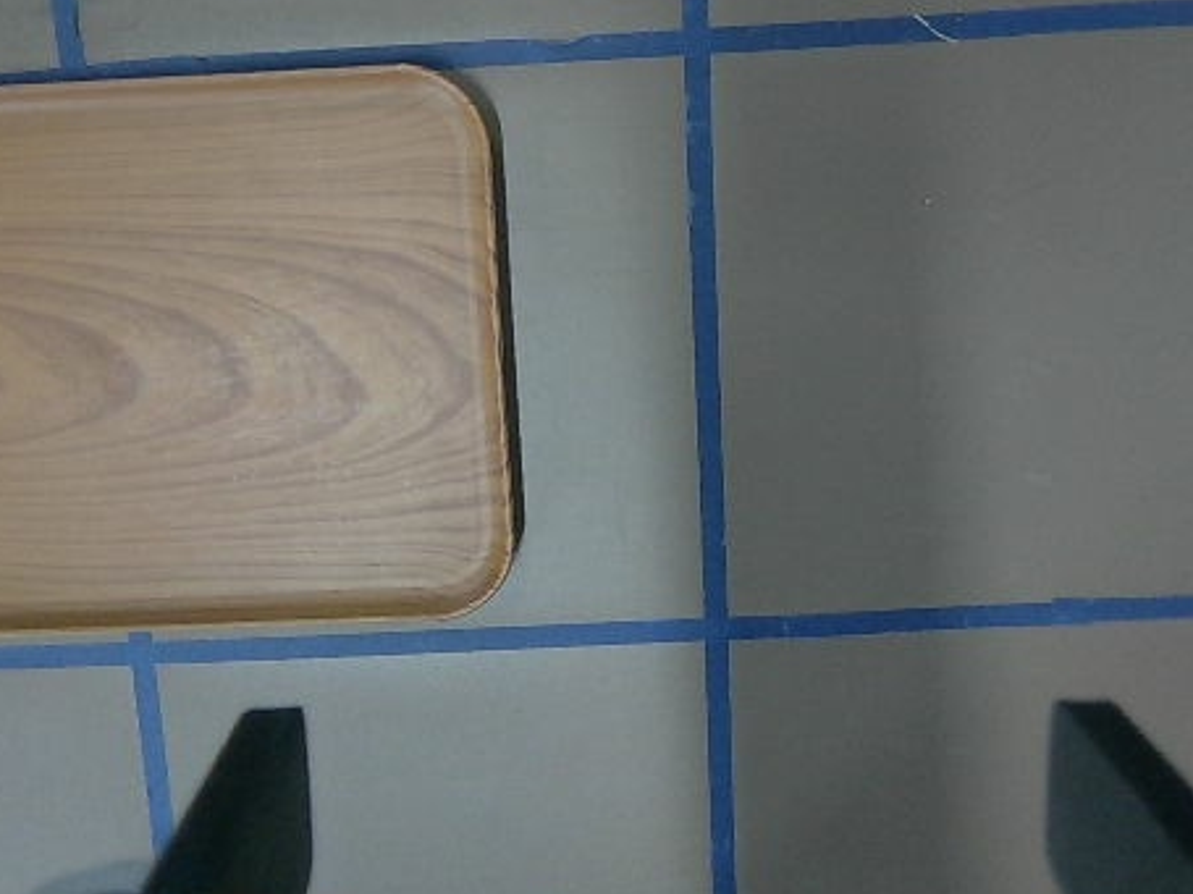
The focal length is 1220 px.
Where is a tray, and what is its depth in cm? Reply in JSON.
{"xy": [111, 347], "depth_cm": 49.2}
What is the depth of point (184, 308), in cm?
48.9
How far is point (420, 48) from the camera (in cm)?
47.1
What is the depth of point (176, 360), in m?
0.493
